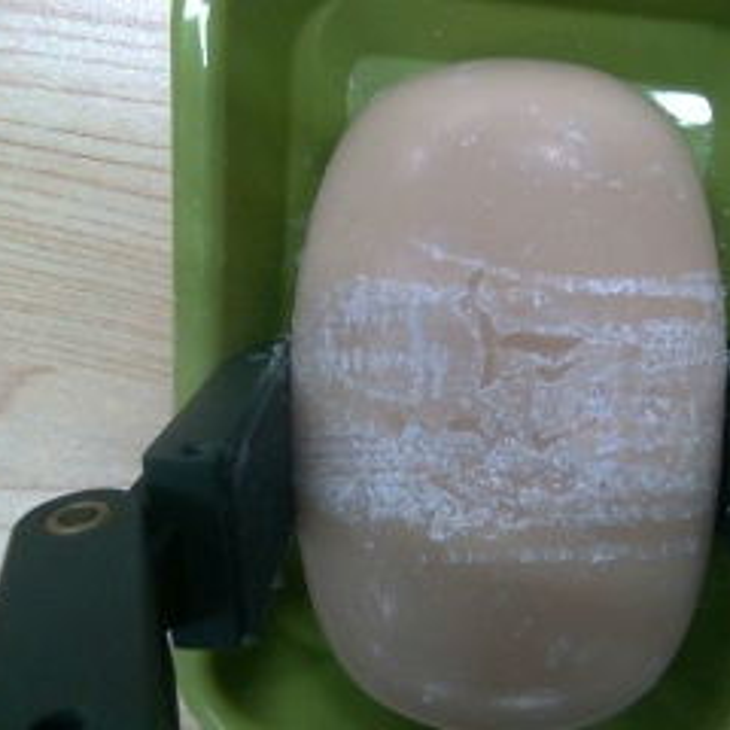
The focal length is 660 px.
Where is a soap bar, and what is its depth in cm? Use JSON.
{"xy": [509, 302], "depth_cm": 7.0}
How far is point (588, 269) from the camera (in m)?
0.071
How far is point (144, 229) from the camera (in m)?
0.120
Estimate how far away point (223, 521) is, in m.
0.065
